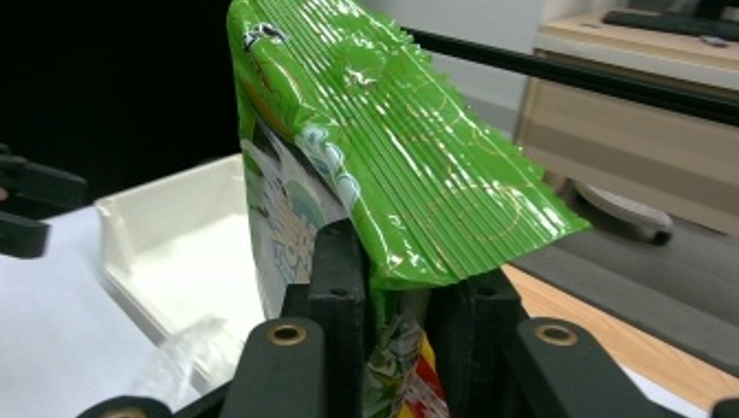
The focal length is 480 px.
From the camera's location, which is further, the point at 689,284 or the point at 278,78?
the point at 689,284

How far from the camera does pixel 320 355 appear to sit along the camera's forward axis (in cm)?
6.3

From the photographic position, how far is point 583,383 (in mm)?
59

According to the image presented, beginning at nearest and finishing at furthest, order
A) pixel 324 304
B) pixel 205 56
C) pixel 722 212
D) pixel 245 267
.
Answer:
1. pixel 324 304
2. pixel 245 267
3. pixel 722 212
4. pixel 205 56

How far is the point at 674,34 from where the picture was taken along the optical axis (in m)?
1.377

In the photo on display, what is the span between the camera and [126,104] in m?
1.303

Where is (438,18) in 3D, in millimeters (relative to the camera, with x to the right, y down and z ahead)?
(214, -592, 1521)

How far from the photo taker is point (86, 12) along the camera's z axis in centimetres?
115.1

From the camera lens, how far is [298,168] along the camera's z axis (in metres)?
0.120

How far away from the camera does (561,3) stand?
1.403 m

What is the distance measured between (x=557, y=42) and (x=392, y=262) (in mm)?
1444

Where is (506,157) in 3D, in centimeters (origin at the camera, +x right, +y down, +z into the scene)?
(2.6, -1.0, 9.2)

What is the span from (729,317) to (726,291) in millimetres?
147

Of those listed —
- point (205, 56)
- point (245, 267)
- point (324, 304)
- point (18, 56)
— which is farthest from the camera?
point (205, 56)

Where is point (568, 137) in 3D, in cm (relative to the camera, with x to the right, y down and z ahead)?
(60.0, -21.4, 147.5)

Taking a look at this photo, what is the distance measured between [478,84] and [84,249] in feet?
4.265

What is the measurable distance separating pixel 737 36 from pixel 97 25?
5.397ft

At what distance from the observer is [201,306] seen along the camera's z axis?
0.473m

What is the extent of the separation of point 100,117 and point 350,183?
1.391m

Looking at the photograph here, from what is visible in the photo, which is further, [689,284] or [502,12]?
[689,284]

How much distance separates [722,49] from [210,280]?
4.433 feet

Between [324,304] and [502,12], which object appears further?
[502,12]

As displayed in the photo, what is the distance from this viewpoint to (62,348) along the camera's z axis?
0.413 meters
